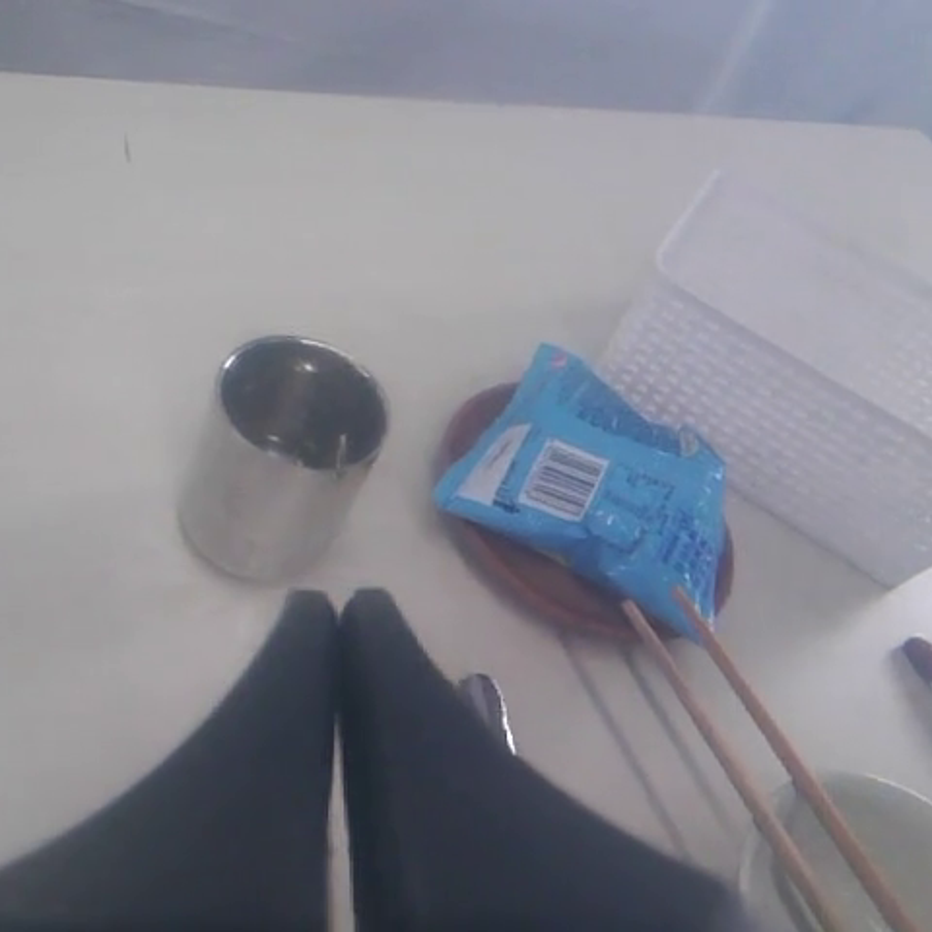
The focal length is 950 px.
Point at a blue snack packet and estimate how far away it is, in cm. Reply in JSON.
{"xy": [571, 474], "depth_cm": 41.2}
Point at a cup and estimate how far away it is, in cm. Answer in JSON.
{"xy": [296, 428], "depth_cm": 37.9}
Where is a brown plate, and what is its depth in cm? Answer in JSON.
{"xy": [546, 587], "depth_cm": 41.9}
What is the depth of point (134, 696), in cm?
34.8
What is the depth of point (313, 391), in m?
0.375
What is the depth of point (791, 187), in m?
0.812
